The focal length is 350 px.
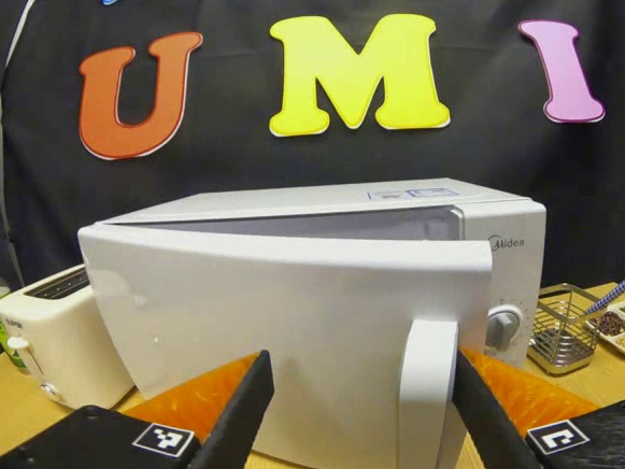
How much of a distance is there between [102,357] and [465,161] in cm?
65.3

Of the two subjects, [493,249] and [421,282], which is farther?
[493,249]

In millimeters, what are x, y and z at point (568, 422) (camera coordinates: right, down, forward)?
(66, 62, 62)

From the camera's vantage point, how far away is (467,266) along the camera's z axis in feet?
0.40

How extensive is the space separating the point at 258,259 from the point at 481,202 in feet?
0.56

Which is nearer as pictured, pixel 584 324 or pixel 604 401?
pixel 604 401

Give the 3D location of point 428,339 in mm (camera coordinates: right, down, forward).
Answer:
(44, 47, 123)

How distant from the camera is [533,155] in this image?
54.2 centimetres

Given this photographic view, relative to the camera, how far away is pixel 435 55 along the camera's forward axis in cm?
54.8

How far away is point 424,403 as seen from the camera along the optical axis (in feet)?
0.37

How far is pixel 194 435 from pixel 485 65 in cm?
73.4

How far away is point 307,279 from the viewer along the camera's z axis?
0.485 feet

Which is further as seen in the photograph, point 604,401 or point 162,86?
point 162,86

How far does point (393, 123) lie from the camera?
0.58 m

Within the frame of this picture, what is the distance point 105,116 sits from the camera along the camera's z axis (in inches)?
22.55

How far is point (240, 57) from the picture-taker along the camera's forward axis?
1.855 ft

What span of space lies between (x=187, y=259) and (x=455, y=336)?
0.14 m

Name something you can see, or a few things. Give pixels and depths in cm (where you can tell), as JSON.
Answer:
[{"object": "white microwave oven", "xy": [350, 290], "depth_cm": 14.2}, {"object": "white toaster", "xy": [60, 344]}, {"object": "wire basket", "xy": [565, 329]}]
